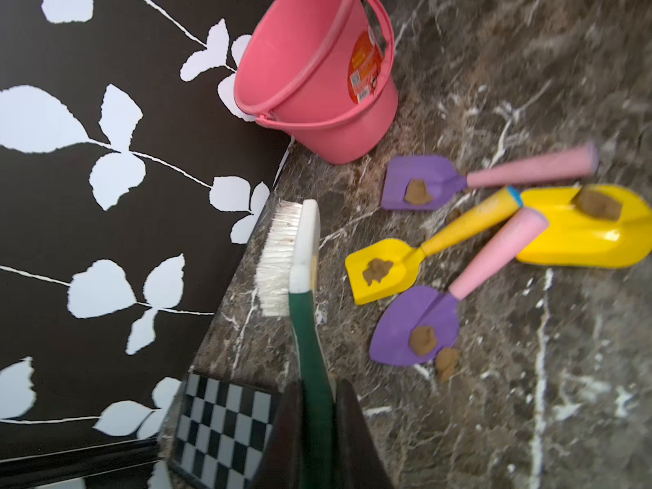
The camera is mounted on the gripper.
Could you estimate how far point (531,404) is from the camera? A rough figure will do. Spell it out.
Twenty-four centimetres.
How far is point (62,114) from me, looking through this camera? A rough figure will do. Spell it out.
Thirty-five centimetres.
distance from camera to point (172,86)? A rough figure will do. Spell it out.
Forty-three centimetres.
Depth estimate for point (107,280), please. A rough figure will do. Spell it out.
Forty-five centimetres.
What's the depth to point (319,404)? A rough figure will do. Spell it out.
Eight centimetres.
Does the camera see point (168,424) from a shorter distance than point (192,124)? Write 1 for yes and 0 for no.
0
